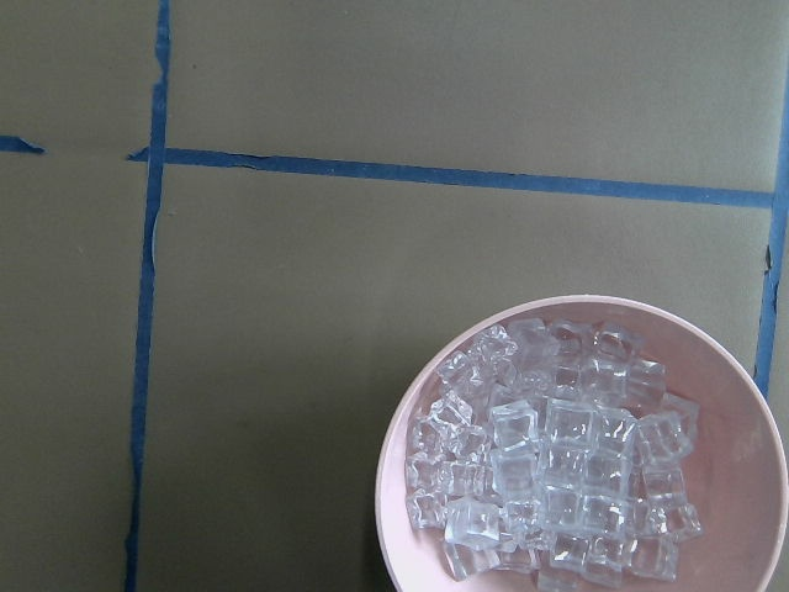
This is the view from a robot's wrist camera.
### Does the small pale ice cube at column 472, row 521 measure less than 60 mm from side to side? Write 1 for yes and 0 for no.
1

